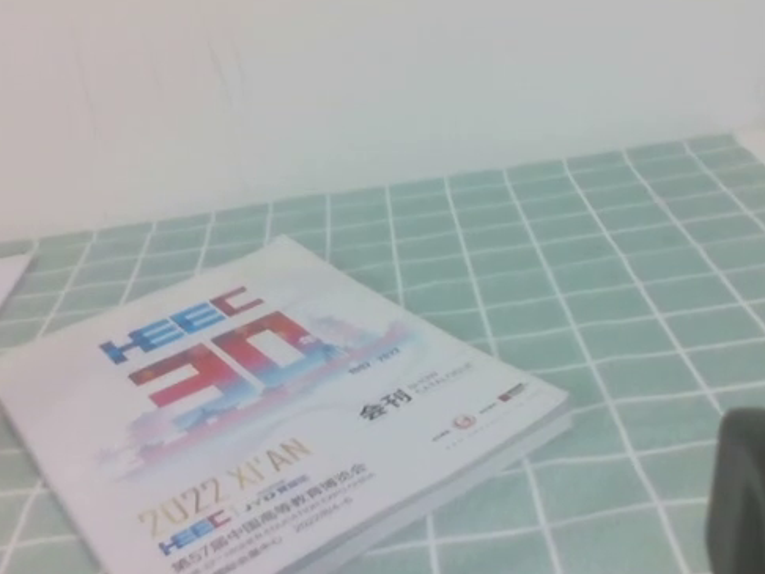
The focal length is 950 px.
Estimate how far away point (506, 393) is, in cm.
45.8
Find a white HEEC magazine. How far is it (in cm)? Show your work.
Pixel: (260, 417)
Opposite edges: (72, 520), (412, 313)
Apparent span = √((412 − 72)² + (520 − 313)²) = 398 px
Real span ≈ 21.0 cm
Distance = focal length × real span / apparent span = 950 × 21.0 / 398 = 50.1 cm
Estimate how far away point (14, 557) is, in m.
0.43
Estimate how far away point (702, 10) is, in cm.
70.3
